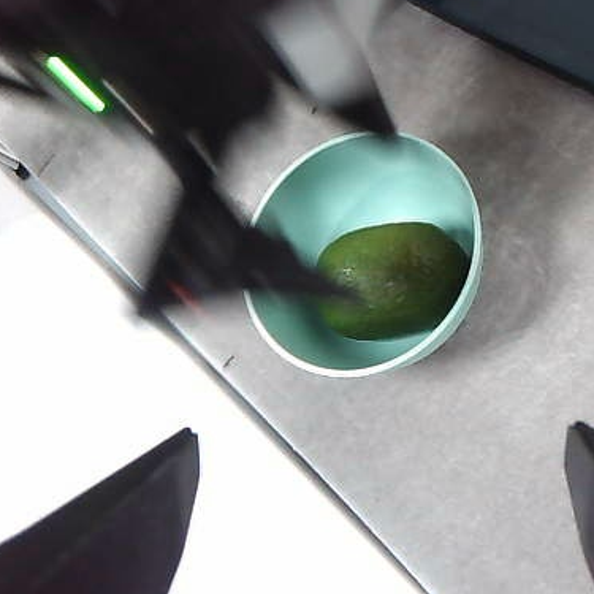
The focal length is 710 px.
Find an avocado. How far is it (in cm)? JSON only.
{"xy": [406, 270], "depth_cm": 32.0}
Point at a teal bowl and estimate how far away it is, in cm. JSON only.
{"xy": [360, 179], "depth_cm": 36.6}
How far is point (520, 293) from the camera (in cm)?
34.9
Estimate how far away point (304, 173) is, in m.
0.352
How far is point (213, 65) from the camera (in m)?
0.200
